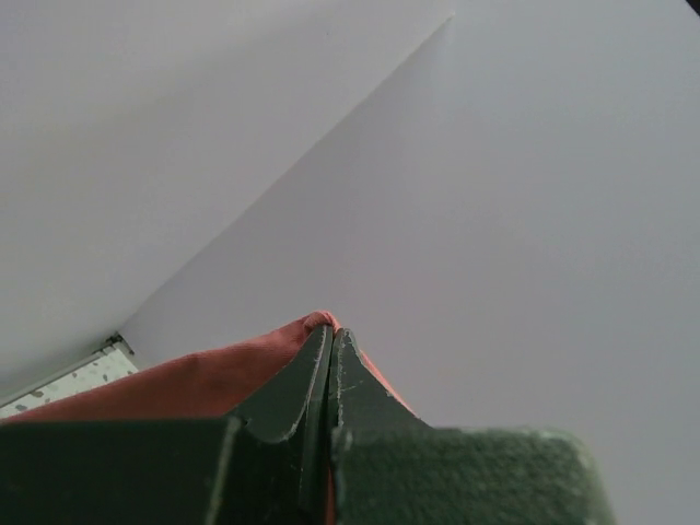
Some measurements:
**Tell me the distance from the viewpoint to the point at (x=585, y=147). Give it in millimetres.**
Approx. 740 mm

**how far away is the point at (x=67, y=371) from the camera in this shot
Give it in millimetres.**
Approx. 741 mm

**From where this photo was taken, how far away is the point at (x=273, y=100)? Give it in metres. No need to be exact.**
Approx. 0.52 m

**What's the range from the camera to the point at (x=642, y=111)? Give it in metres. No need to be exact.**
Approx. 0.72 m

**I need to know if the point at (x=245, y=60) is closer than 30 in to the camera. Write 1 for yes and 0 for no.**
1

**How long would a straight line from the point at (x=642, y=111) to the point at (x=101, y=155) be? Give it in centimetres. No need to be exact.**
Approx. 81 cm

